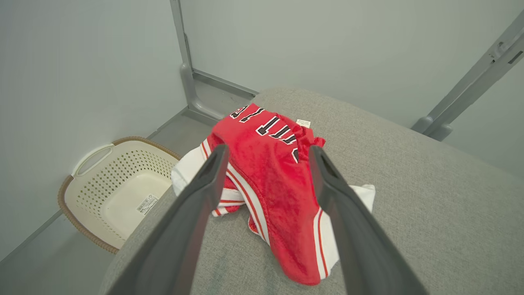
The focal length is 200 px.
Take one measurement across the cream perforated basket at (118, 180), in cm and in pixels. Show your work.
Physical size ≈ 27.7 cm
Edge pixels: (79, 230), (150, 141)
Apparent size = √((150 − 79)² + (230 − 141)²) = 114 px
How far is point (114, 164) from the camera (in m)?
0.58
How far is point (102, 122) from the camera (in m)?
0.50
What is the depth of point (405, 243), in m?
0.25
